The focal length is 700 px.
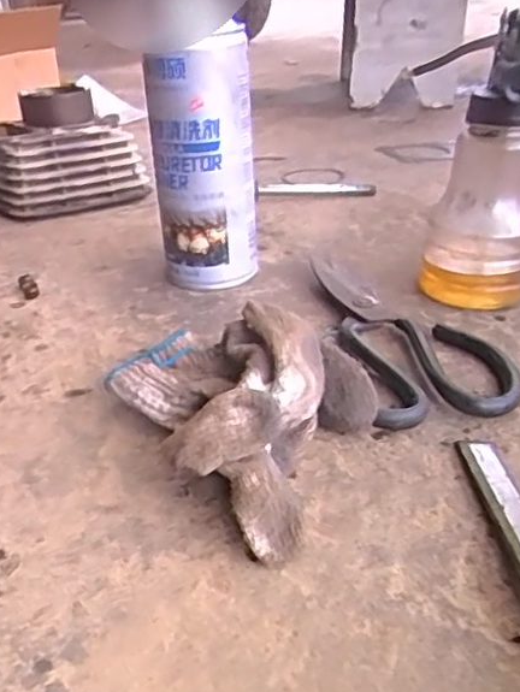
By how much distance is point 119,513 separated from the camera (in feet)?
0.945

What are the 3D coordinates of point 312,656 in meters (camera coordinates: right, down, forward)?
(0.018, 0.103, 0.227)

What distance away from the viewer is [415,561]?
26.4 cm

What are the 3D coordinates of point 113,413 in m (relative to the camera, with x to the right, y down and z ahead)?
(-0.075, 0.035, 0.357)

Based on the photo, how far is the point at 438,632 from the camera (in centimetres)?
23.6

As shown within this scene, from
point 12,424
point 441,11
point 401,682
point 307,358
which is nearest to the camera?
point 401,682

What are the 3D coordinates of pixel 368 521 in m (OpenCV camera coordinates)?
(0.044, 0.072, 0.284)

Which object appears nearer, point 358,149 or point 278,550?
point 278,550

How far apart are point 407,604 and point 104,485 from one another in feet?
0.454

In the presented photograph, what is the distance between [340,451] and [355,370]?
0.039m

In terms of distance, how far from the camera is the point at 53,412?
35.6 centimetres

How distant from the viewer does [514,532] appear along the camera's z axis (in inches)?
10.61

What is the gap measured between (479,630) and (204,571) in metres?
0.099

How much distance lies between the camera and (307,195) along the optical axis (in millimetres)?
687

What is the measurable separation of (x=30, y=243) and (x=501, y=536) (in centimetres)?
45.0

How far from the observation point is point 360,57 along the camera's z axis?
42.30 inches

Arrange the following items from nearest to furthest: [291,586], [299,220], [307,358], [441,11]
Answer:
[291,586] → [307,358] → [299,220] → [441,11]

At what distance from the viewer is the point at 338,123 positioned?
3.346 feet

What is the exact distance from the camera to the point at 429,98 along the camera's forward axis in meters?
1.081

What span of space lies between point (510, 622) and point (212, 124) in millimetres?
325

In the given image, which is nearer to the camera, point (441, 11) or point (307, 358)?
point (307, 358)

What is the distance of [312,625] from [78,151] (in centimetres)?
52.9
